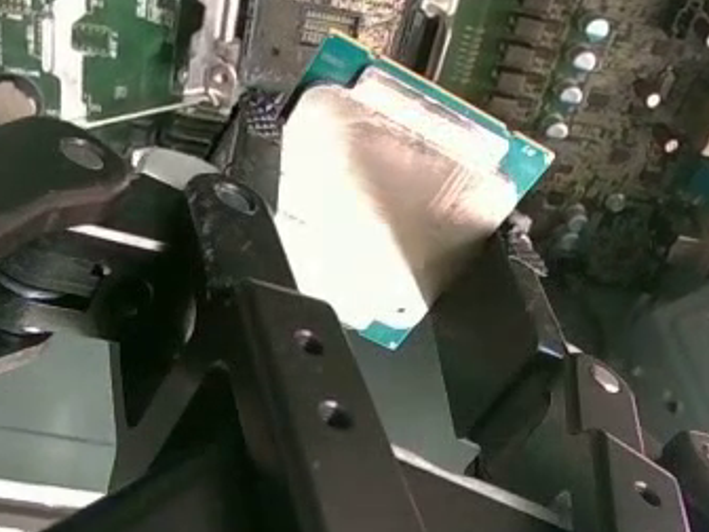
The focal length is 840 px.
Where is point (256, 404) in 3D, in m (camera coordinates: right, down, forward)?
(-0.009, 0.013, 0.079)

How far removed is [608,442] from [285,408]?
0.146 ft

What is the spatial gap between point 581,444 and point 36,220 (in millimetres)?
69

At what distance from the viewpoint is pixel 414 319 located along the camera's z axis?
0.161m

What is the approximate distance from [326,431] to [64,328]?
4.3 cm

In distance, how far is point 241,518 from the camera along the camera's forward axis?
0.072 m

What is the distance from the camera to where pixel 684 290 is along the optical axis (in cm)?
33.1

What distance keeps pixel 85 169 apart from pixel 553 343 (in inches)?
2.82

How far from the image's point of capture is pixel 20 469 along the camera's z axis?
22.5 centimetres

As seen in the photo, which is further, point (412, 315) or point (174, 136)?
point (174, 136)

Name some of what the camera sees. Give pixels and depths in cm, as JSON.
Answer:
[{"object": "cpu cover", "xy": [138, 28], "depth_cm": 29.8}]

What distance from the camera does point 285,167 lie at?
0.463 feet

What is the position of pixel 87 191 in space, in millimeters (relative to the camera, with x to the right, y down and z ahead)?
(-31, -9, 96)

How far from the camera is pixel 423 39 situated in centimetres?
30.1

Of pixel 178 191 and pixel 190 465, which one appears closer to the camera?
pixel 190 465

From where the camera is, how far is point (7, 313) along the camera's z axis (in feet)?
0.322

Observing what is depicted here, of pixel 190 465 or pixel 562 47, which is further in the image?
pixel 562 47

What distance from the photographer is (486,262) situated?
0.148m
